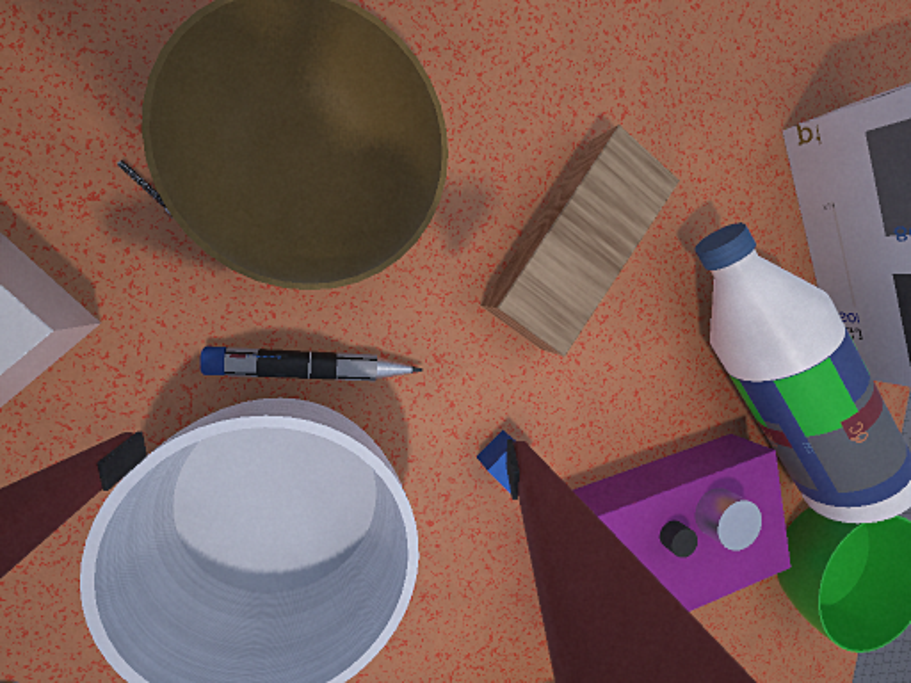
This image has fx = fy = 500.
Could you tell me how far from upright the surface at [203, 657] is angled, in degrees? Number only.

4

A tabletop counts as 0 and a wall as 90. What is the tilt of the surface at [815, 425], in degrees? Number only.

45

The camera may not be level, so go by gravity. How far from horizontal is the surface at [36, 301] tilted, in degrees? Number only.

90

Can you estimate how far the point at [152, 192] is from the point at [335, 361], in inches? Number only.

5

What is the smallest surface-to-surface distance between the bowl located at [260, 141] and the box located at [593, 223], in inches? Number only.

2

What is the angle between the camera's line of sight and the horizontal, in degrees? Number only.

75

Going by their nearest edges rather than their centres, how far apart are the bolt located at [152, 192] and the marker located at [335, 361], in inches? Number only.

3

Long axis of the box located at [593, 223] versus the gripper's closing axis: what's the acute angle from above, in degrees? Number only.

57

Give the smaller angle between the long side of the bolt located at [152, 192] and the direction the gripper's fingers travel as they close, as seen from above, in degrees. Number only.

44

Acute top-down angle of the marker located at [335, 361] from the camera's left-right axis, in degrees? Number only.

5

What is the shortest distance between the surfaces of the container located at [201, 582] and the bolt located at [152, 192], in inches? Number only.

4

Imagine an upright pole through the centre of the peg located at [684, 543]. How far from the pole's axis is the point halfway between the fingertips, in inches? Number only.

9

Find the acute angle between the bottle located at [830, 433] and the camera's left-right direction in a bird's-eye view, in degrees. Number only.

53

